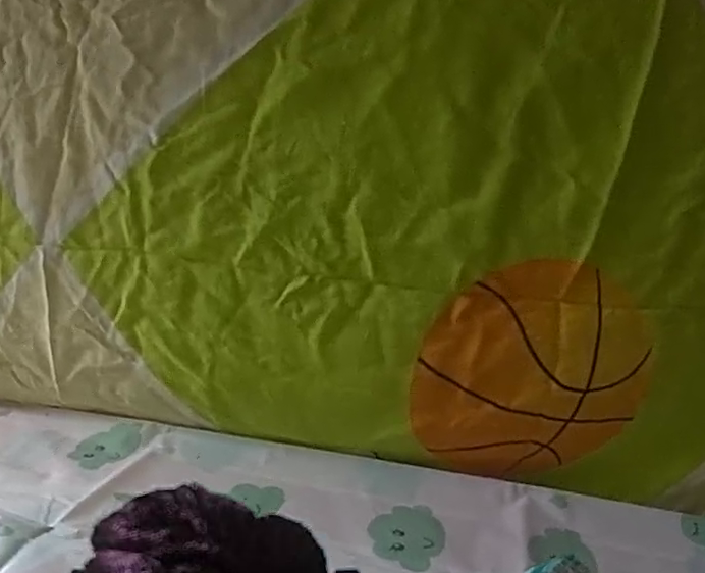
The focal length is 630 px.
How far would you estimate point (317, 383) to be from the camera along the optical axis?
38.0cm

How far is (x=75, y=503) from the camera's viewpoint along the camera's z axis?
31.2cm

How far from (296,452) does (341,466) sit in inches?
1.27

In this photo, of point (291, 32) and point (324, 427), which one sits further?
point (324, 427)

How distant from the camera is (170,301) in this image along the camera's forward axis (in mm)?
379

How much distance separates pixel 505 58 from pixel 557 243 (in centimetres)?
10.3

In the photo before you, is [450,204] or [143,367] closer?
[450,204]

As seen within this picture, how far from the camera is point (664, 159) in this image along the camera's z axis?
316 millimetres

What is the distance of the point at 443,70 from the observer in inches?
12.91

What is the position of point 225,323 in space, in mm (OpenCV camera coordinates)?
(-78, 23, 378)

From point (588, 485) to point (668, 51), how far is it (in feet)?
0.90

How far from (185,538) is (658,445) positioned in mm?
358

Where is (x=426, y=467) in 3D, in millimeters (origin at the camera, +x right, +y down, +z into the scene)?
(50, 115, 393)

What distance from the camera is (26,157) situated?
37.3 centimetres

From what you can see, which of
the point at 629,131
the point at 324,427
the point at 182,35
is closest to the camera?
the point at 629,131

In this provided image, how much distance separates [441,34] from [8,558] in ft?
1.17

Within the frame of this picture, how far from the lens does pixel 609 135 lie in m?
0.32

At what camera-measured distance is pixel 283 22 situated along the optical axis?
1.103ft

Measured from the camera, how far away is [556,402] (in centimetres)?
36.1

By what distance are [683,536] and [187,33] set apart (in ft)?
1.42

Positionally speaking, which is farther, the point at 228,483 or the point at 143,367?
the point at 143,367

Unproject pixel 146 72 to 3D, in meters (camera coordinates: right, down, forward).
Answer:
(-0.117, -0.135, 0.352)

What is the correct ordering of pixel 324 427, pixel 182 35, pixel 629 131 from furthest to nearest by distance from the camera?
pixel 324 427 > pixel 182 35 > pixel 629 131
